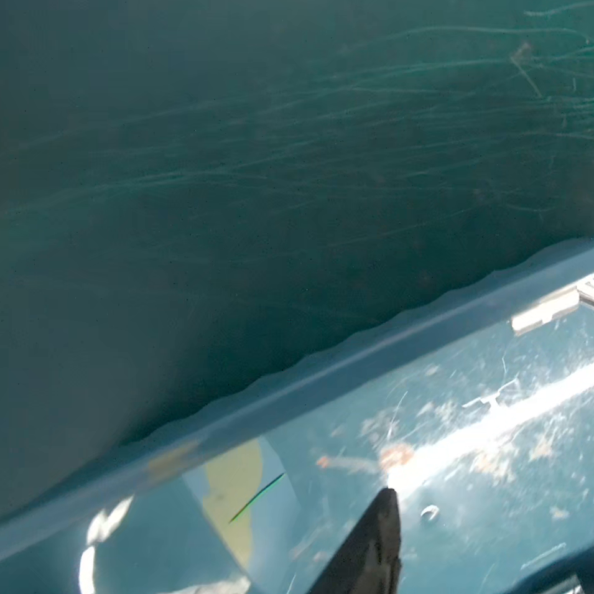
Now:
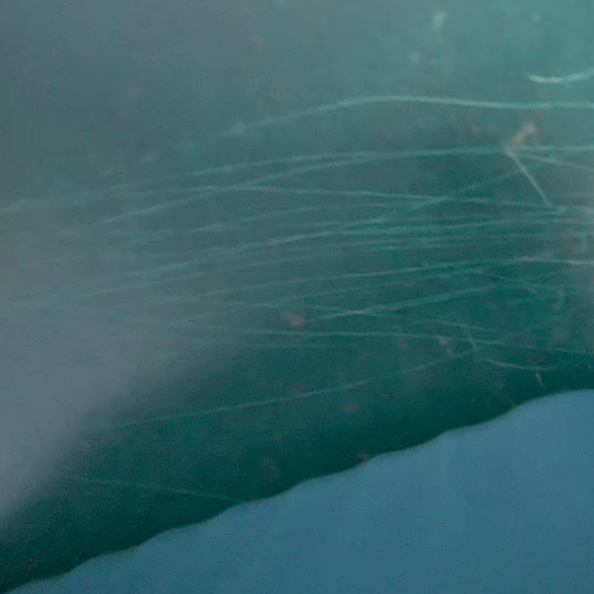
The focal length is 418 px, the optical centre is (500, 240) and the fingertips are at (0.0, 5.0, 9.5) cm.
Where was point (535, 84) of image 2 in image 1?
[528, 16]
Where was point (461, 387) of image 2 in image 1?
[489, 225]
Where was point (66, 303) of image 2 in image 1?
[229, 171]
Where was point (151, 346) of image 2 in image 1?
[284, 200]
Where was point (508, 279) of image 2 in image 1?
[517, 147]
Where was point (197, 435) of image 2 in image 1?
[312, 265]
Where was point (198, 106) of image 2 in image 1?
[318, 36]
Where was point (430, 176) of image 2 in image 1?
[464, 78]
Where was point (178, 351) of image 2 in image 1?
[301, 204]
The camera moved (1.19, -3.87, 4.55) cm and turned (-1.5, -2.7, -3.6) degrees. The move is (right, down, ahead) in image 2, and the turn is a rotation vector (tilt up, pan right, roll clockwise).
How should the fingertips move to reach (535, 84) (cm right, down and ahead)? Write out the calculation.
Match in image 1: (528, 16)
Lens distortion: small, but non-square pixels can throw off triangulation
Estimated depth ≈ 8.0 cm
Right of the camera ≈ 0.7 cm
Down from the camera ≈ -2.8 cm
Offset = (right, down, depth) - fingertips = (0.7, -2.8, 8.0) - (0.0, 5.0, 9.5) = (0.7, -7.8, -1.5) cm
Between the fingers? no
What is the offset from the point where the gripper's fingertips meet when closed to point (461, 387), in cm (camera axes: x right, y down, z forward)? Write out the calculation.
Match in image 1: (489, 225)
Lens distortion: small
Corrected for the turn = (489, 225) rotated by (1.5, 2.7, 3.6) degrees = (510, 214)
Parallax in y = 214 - 387 = -173 px
Pixels from centre = 214 - 240 = -26 px
Depth = (focal length · move down - pixels from centre · move ahead) / parallax = (418 · (-3.87) - (-26) · 4.55) / (-173) = (-1617.66 - (-118.3)) / (-173) = -1499.36 / (-173) = 8.7 cm
Right of the camera ≈ -0.8 cm
Down from the camera ≈ 2.8 cm
Offset = (right, down, depth) - fingertips = (-0.8, 2.8, 8.7) - (0.0, 5.0, 9.5) = (-0.8, -2.2, -0.8) cm
Between the fingers? no
